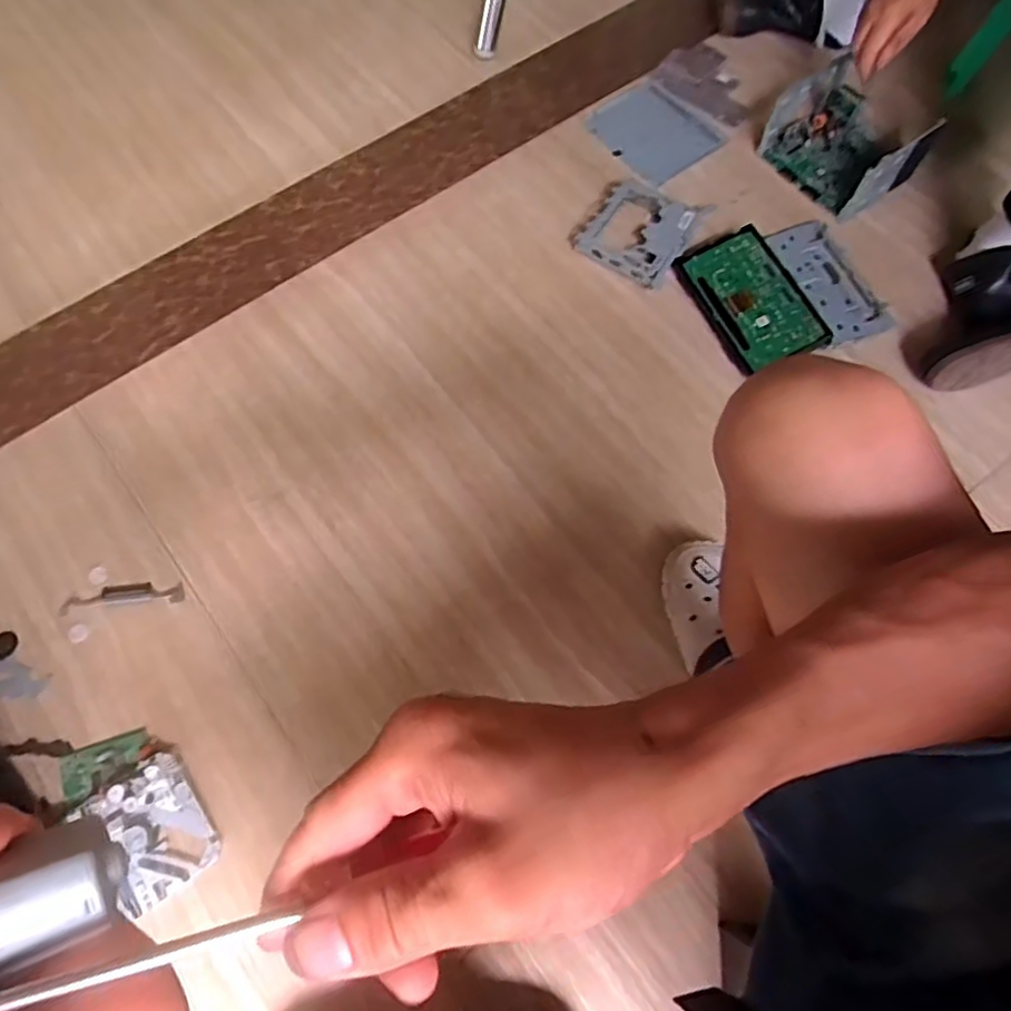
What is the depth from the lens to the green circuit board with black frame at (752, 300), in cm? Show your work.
Edge pixels: (713, 242), (788, 357)
Actual size across the line of sight ≈ 18.3 cm
Size in pixels = √((788 − 713)² + (357 − 242)²) = 137 px
Focal length ≈ 680 px
Distance = focal length × actual size / size in pixels = 680 × 18.3 / 137 = 90.8 cm
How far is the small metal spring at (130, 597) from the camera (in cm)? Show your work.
Edge pixels: (63, 602), (184, 589)
Actual size across the line of sight ≈ 14.1 cm
Size in pixels = √((184 − 63)² + (602 − 589)²) = 122 px
Distance = focal length × actual size / size in pixels = 680 × 14.1 / 122 = 78.6 cm
